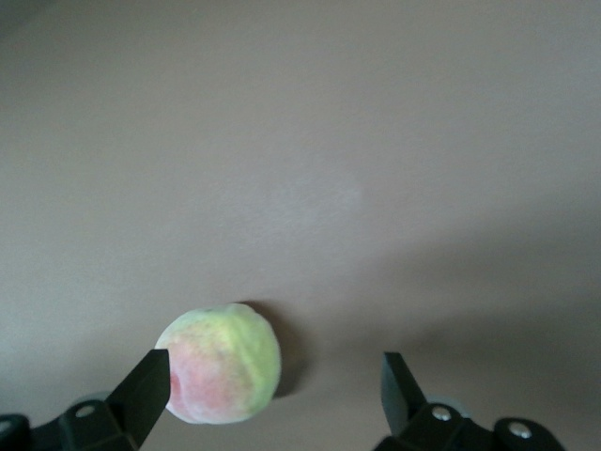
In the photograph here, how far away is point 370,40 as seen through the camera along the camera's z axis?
0.796 feet

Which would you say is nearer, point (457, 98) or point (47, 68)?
point (457, 98)

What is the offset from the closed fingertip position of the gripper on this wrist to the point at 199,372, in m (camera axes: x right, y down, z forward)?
(-0.046, 0.021, 0.037)

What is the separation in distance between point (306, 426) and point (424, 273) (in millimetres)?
134

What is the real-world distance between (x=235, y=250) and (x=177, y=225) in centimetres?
5.2

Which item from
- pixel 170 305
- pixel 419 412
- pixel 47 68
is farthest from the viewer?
pixel 47 68

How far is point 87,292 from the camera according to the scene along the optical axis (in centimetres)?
30.3

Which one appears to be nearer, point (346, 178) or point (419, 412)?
point (419, 412)

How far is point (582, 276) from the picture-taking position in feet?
0.69

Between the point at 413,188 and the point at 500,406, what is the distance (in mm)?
144

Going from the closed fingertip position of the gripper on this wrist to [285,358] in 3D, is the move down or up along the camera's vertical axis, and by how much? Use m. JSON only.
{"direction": "down", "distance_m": 0.033}

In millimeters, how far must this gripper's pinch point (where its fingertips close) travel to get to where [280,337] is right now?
96

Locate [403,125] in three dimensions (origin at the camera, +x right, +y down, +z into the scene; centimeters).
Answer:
(6.5, -6.6, 23.7)

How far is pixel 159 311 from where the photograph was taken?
0.933 ft

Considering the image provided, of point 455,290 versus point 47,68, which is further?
point 47,68

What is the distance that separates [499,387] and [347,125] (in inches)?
7.53

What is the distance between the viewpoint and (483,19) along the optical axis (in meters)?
0.22

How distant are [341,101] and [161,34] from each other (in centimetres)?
15.9

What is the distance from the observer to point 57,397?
31.1 cm

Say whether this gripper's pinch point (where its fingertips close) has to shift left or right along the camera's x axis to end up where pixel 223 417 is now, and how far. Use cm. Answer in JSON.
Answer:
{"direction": "left", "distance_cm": 3.4}

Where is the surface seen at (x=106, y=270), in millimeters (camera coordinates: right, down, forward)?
(-162, 36, 298)

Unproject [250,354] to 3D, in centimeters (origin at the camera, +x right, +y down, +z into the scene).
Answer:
(-3.0, 7.3, 20.6)

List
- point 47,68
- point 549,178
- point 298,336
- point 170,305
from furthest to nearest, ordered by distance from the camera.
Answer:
point 47,68
point 170,305
point 298,336
point 549,178

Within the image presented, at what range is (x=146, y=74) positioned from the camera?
289 mm

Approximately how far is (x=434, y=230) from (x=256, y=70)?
0.17 metres

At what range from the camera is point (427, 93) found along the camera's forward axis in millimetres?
233

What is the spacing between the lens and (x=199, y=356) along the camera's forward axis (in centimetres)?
20.2
